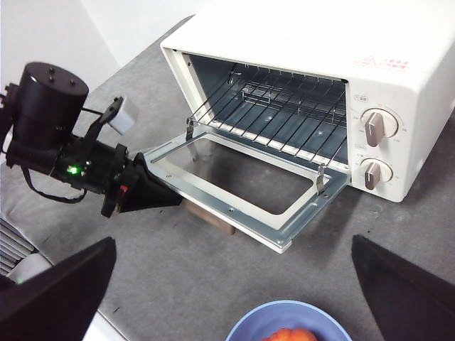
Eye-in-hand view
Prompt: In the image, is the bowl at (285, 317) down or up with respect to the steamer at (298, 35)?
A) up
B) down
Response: B)

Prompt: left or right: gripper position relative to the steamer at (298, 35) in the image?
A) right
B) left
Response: B)

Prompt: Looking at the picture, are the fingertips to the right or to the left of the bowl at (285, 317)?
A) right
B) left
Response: B)

